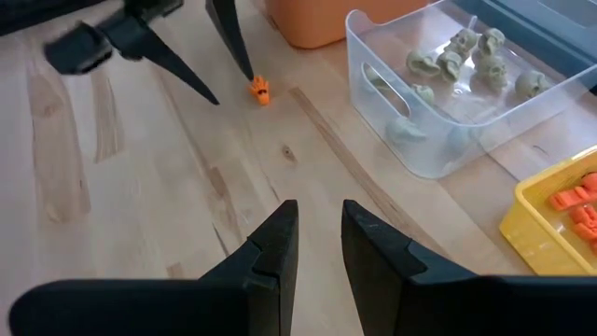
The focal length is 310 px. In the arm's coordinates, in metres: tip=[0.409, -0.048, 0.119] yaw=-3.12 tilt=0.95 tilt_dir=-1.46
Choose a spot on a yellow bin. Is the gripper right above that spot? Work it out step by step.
Yellow bin: at (556, 253)
Spot straight below the gripper: (332, 290)
Offset right in the picture: about 0.127 m
Offset up in the picture: about 0.009 m
Picture right, in the arm's axes = (cos(yaw), sin(yaw)) = (cos(-3.12), sin(-3.12)) = (-1.000, -0.022)
Picture up, in the arm's axes = (-sin(yaw), cos(yaw)) = (0.022, -1.000)
Move = offset right * picture right + offset up * picture up = 0.127 * (-1.000, -0.022) + 0.009 * (0.022, -1.000) = (-0.127, -0.012) m
Target = tip + move = (0.409, -0.048) + (-0.127, -0.012) = (0.282, -0.060) m
Distance to move = sqrt((-0.127)^2 + (-0.012)^2) = 0.128 m
Lined up (within 0.02 m)? 0.128 >= 0.02, so no
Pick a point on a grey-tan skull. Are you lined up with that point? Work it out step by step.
Grey-tan skull: at (532, 84)
Spot straight below the gripper: (332, 290)
Offset right in the picture: about 0.186 m
Offset up in the picture: about 0.164 m
Picture right, in the arm's axes = (cos(yaw), sin(yaw)) = (cos(-3.12), sin(-3.12)) = (-1.000, -0.022)
Picture up, in the arm's axes = (-sin(yaw), cos(yaw)) = (0.022, -1.000)
Move = offset right * picture right + offset up * picture up = 0.186 * (-1.000, -0.022) + 0.164 * (0.022, -1.000) = (-0.182, -0.168) m
Target = tip + move = (0.409, -0.048) + (-0.182, -0.168) = (0.227, -0.216) m
Distance to move = sqrt((-0.182)^2 + (-0.168)^2) = 0.248 m
Lined up (within 0.02 m)? 0.248 >= 0.02, so no
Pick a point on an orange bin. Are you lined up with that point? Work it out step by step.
Orange bin: at (308, 19)
Spot straight below the gripper: (332, 290)
Offset right in the picture: about -0.009 m
Offset up in the picture: about 0.240 m
Picture right, in the arm's axes = (cos(yaw), sin(yaw)) = (cos(-3.12), sin(-3.12)) = (-1.000, -0.022)
Picture up, in the arm's axes = (-sin(yaw), cos(yaw)) = (0.022, -1.000)
Move = offset right * picture right + offset up * picture up = -0.009 * (-1.000, -0.022) + 0.240 * (0.022, -1.000) = (0.014, -0.240) m
Target = tip + move = (0.409, -0.048) + (0.014, -0.240) = (0.423, -0.288) m
Distance to move = sqrt(0.014^2 + (-0.240)^2) = 0.240 m
Lined up (within 0.02 m)? 0.240 >= 0.02, so no
